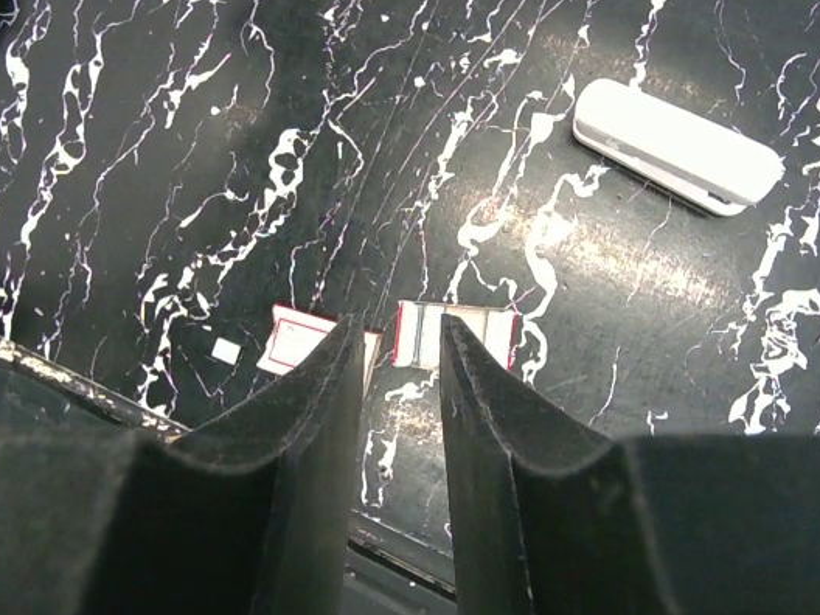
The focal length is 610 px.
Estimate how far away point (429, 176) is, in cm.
37.3
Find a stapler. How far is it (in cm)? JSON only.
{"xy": [696, 159], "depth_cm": 30.2}
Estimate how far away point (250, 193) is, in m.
0.391
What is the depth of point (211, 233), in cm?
39.3
